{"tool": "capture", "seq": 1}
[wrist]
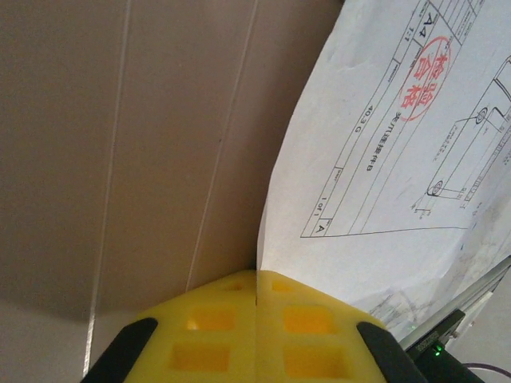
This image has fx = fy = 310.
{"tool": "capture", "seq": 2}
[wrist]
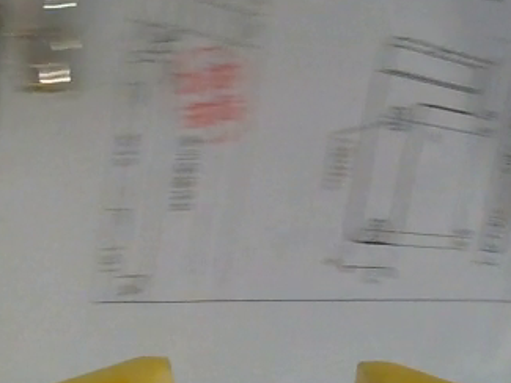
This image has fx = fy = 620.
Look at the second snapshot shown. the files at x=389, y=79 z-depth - 19 cm
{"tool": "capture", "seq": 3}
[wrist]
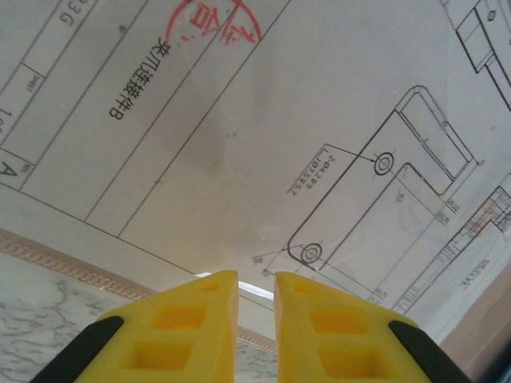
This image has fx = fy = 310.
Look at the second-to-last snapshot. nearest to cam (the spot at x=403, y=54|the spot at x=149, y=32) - the spot at x=149, y=32
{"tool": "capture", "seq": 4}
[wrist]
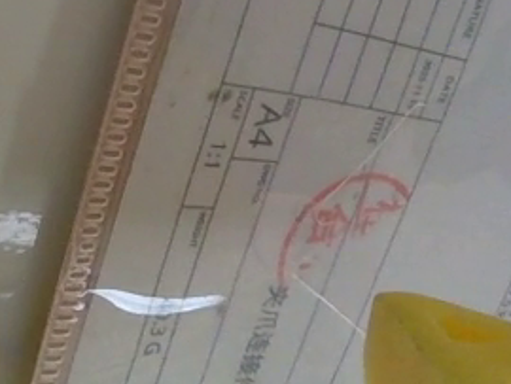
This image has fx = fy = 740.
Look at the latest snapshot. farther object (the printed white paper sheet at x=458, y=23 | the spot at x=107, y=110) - the printed white paper sheet at x=458, y=23
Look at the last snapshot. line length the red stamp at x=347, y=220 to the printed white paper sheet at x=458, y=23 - 3 cm
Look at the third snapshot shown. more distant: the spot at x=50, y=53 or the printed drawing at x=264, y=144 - the printed drawing at x=264, y=144
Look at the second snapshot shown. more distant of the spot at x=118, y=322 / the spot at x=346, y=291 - the spot at x=346, y=291
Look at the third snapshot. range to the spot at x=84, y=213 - 8 cm
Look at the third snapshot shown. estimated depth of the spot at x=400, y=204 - 12 cm
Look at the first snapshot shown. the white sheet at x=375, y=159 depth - 10 cm
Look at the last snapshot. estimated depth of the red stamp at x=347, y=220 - 12 cm
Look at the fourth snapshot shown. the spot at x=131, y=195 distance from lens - 9 cm
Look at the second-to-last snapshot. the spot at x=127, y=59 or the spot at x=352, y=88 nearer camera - the spot at x=127, y=59
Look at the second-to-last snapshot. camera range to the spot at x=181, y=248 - 10 cm
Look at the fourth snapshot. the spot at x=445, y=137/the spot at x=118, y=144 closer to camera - the spot at x=118, y=144
